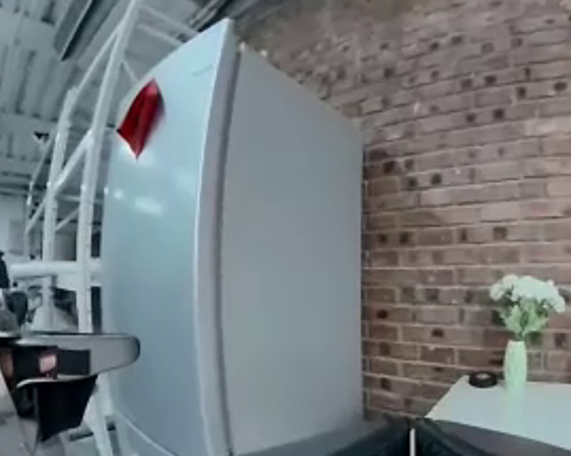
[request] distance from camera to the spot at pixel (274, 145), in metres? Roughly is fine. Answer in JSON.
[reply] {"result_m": 0.71}
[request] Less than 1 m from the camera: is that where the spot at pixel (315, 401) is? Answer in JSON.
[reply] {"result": true}
